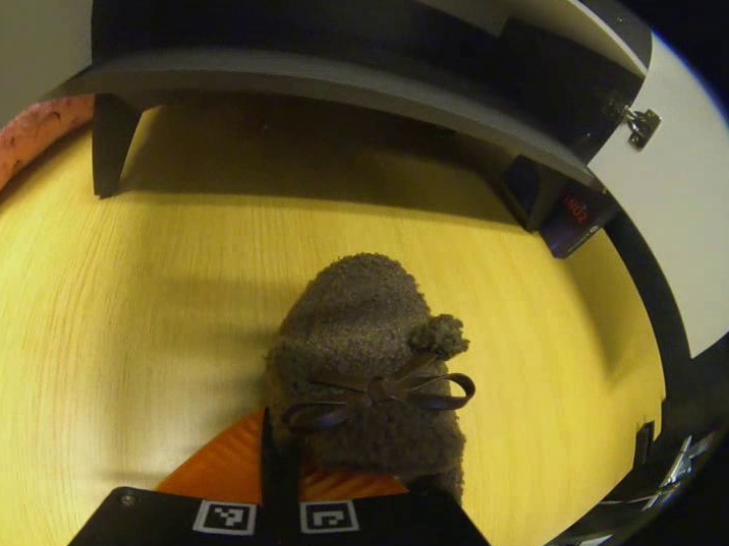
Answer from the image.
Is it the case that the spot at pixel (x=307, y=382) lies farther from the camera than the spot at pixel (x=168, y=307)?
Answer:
no
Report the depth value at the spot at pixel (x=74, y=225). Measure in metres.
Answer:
0.168 metres
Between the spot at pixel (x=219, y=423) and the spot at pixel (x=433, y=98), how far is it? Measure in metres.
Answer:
0.271 metres
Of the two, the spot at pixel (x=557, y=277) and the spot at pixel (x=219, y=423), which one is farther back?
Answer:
the spot at pixel (x=557, y=277)
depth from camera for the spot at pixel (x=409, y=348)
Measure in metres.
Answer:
0.135 metres
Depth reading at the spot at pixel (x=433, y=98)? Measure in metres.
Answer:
0.199 metres
